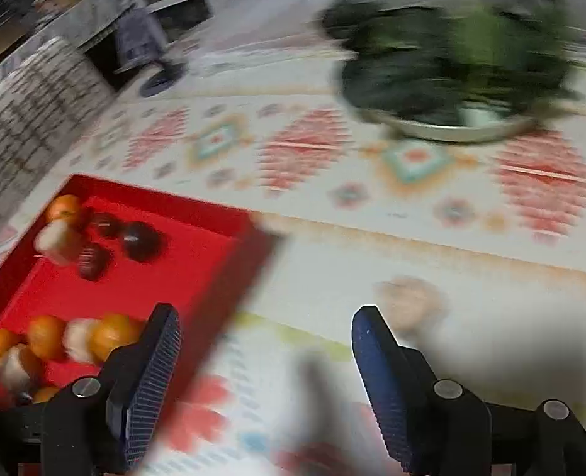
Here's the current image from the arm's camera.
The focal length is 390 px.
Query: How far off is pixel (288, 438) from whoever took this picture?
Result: Around 16.9 cm.
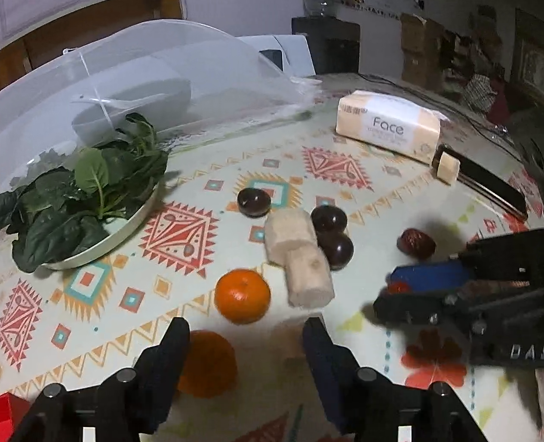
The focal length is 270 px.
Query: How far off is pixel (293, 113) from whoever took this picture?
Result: Around 36.8 cm.
